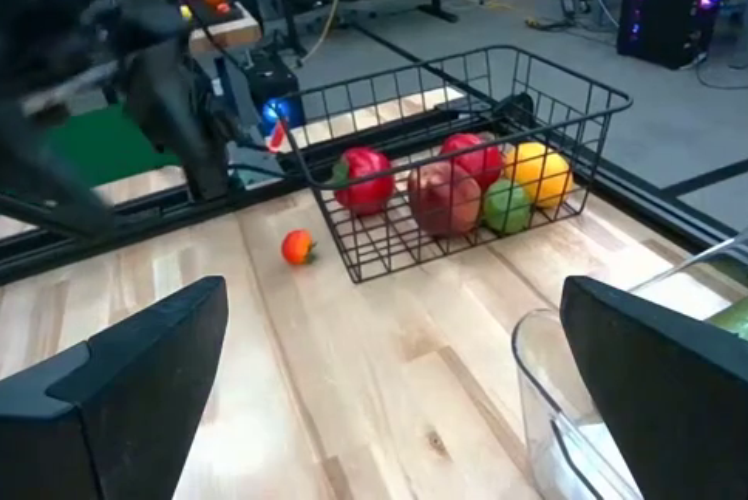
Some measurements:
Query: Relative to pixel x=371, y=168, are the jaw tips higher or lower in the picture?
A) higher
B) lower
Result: B
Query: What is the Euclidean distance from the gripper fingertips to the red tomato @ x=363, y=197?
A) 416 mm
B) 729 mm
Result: A
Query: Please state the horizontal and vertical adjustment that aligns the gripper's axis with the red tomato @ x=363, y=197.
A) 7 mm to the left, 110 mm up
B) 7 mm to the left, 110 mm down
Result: B
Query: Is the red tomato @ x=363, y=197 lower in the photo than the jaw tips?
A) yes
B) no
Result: B
